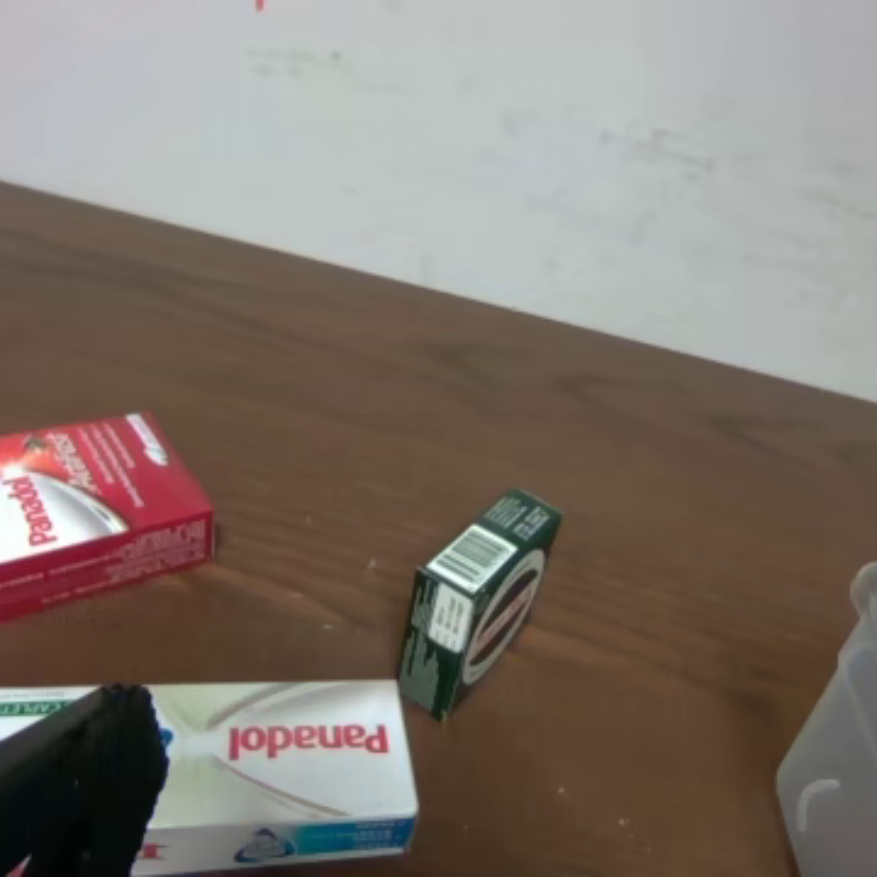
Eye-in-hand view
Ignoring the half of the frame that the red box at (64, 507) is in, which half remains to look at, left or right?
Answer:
right
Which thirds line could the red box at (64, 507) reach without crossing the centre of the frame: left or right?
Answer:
left
